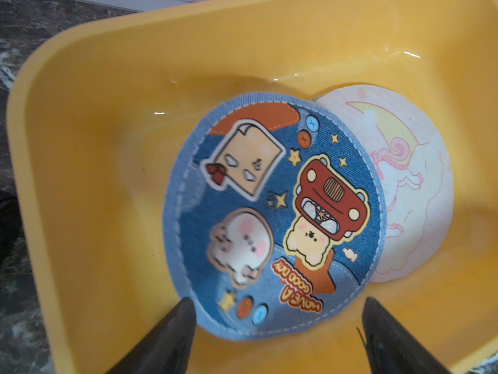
Q1. Gripper needs to face the blue coaster @ [275, 219]. What's the shift across and up/down? Roughly is fine.
A1. Left 3mm, up 0mm.

Q2. how far do I still have to push forward to be even with the blue coaster @ [275, 219]
Roughly is fine.
A2. About 64mm.

